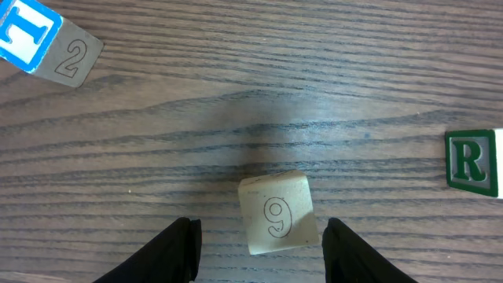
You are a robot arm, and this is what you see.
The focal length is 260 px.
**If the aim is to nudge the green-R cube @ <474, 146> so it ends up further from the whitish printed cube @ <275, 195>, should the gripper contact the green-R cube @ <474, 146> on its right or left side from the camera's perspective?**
left

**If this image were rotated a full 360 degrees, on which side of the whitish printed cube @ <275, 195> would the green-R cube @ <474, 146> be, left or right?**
right

